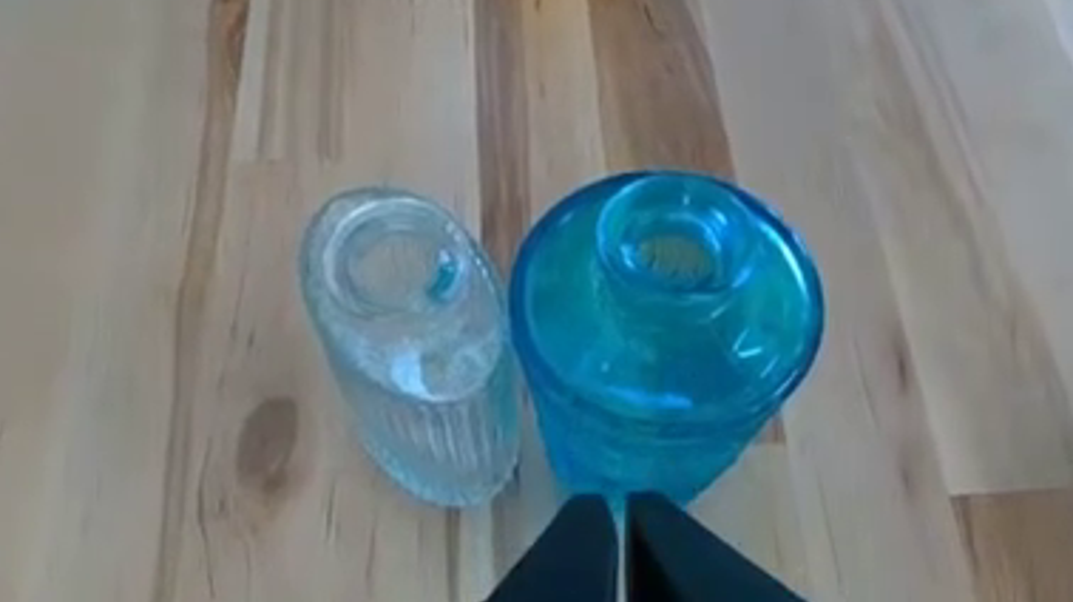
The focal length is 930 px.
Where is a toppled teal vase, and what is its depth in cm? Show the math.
Pixel: (665, 279)
Endpoints: (512, 337), (818, 337)
Size in the image = 818 - 512 = 306 px
True size ≈ 6.8 cm
Depth = focal length × true size / size in the image = 930 × 6.8 / 306 = 20.7 cm
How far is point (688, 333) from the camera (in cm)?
19.1
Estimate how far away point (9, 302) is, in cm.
29.6
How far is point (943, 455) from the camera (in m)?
0.27
